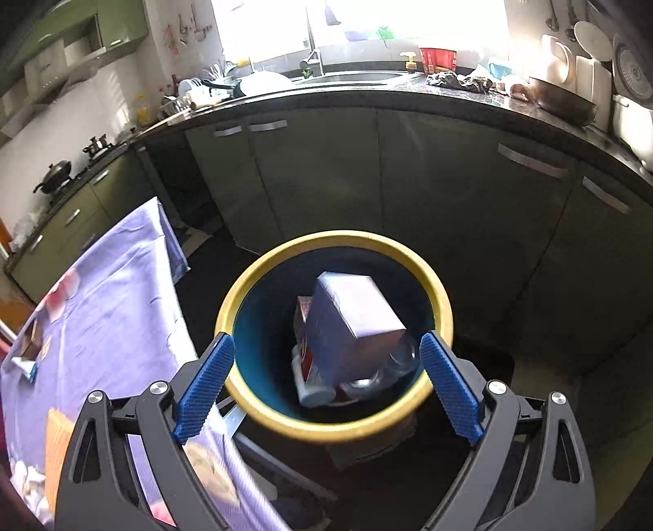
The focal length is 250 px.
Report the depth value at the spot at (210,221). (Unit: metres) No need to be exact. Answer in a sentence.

The spot at (210,221) is at a depth of 1.28 metres.

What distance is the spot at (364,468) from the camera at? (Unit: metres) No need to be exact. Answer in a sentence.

The spot at (364,468) sits 0.58 metres from the camera.

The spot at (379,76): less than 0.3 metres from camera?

No.

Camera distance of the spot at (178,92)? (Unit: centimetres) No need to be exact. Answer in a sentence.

The z-distance from the camera to the spot at (178,92) is 112 centimetres.

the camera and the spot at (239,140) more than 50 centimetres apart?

Yes.

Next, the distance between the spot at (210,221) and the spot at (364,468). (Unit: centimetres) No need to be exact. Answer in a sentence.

The distance of the spot at (210,221) from the spot at (364,468) is about 134 centimetres.

